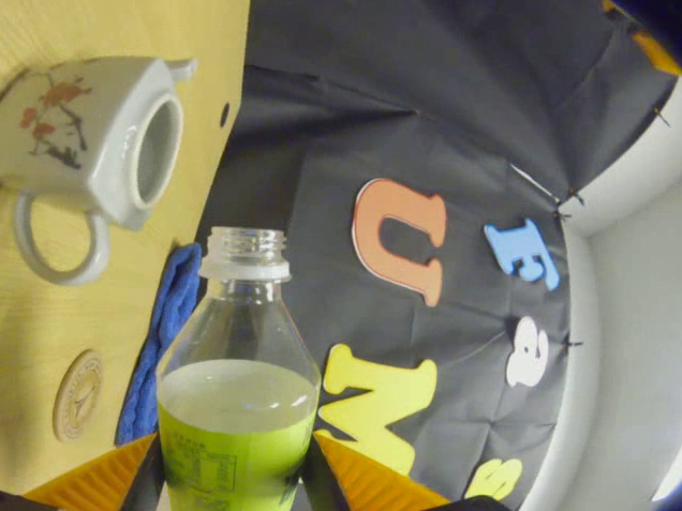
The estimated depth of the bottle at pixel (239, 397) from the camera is 95 millimetres.
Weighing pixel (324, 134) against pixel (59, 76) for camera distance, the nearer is pixel (59, 76).
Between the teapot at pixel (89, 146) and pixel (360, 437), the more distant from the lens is pixel (360, 437).
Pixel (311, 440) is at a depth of 122 millimetres.
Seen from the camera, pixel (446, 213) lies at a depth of 1047 millimetres.
